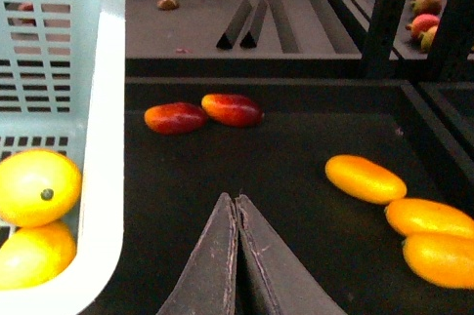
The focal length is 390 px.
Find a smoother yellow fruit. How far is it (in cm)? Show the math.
Location: (363, 179)
Edges: (328, 161), (398, 197)
Size in the image = √((398 - 328)² + (197 - 161)²) = 79 px
True size ≈ 11.6 cm
Depth = focal length × true size / size in the image = 390 × 11.6 / 79 = 57.3 cm
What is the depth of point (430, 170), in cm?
66.5
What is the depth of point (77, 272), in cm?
15.5
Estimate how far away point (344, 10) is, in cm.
113.6
